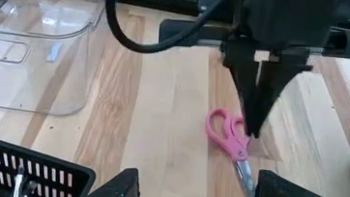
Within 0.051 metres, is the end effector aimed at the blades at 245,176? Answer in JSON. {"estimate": false}
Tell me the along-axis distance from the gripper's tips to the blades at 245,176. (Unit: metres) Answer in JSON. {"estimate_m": 0.190}
